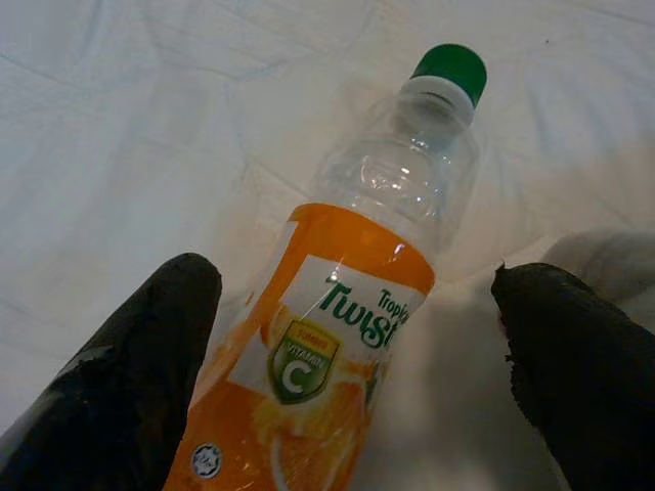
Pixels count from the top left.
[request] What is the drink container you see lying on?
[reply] It is lying on a white sheet-like surface.
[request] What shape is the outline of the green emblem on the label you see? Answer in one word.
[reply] Shield
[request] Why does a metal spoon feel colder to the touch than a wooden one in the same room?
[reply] Metal conducts heat away from your hand faster than wood does.
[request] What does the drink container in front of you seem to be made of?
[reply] Clear plastic
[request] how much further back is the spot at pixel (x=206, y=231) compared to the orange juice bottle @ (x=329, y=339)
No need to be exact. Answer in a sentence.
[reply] The spot at pixel (x=206, y=231) sits 2 inches further back.
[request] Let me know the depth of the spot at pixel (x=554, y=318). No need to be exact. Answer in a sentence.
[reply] Its depth is about 3 inches.
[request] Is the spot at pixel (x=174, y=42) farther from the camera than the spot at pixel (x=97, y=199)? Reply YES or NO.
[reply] YES
